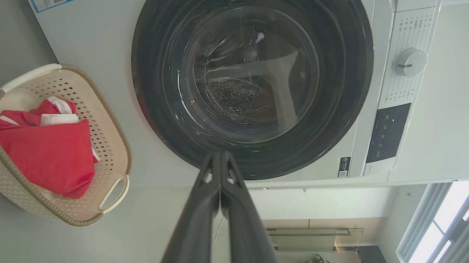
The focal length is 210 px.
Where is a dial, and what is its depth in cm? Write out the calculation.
Location: (411, 61)
Opposite edges: (408, 77), (414, 48)
Size in pixels = √((414 - 408)² + (77 - 48)²) = 30 px
Physical size ≈ 4.3 cm
Depth = focal length × physical size / size in pixels = 210 × 4.3 / 30 = 30.1 cm
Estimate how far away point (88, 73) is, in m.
0.351
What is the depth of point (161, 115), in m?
0.390
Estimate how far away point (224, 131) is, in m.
0.424
